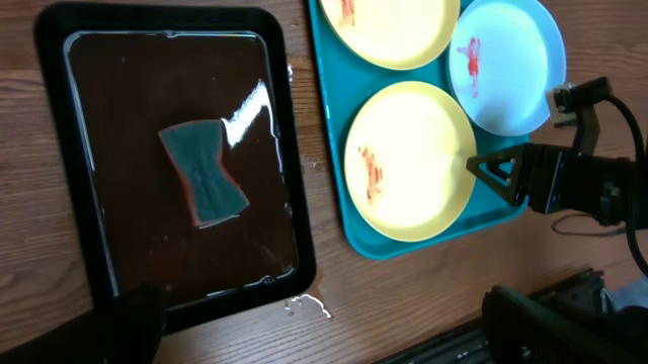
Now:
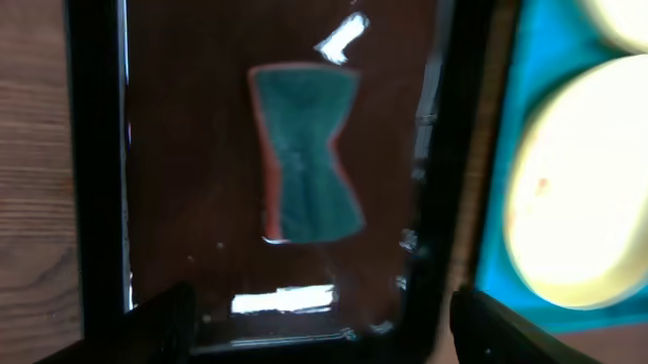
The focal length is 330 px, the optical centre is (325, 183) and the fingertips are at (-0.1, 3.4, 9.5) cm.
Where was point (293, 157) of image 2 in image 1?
[195, 174]
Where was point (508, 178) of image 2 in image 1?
[340, 161]
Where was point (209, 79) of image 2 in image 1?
[137, 143]
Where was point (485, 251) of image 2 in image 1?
[342, 208]
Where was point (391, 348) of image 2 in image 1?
[294, 281]
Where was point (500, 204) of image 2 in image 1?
[339, 176]
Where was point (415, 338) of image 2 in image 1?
[307, 272]
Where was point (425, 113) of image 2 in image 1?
[273, 132]
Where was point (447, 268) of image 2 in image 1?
[309, 222]
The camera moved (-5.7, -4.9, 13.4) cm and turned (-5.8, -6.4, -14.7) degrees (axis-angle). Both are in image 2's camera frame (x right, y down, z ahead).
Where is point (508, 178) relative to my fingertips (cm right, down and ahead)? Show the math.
Match in image 1: (340, 161)
Lens distortion: small
Without the rotation = (340, 161) rotated by (5.8, 6.4, 14.7) degrees = (387, 136)
Shift in x = 387 − 508 = -121 px
Pixels from centre = 387 − 325 = 62 px
Depth = (focal length × move right − pixels from centre × move ahead) / shift = (330 × (-5.7) − 62 × 13.4) / (-121) = (-1881 − 830.8) / (-121) = -2711.8 / (-121) = 22.4 cm
Right of the camera ≈ 12.6 cm
Down from the camera ≈ -0.3 cm
Offset = (right, down, depth) − fingertips = (12.6, -0.3, 22.4) − (-0.1, 3.4, 9.5) = (12.7, -3.7, 12.9) cm
Between the fingers? no
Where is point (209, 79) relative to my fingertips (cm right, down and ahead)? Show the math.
Match in image 1: (137, 143)
Lens distortion: small, but the parallax is too slight for a reliable depth
Estimated depth ≈ 16.7 cm
Right of the camera = (x − centre x) × depth / focal length = (209 − 325) × 16.7 / 330 = -5.9 cm
Down from the camera = (y − centre y) × depth / focal length = (79 − 183) × 16.7 / 330 = -5.3 cm
Offset = (right, down, depth) − fingertips = (-5.9, -5.3, 16.7) − (-0.1, 3.4, 9.5) = (-5.8, -8.7, 7.2) cm
Between the fingers? no
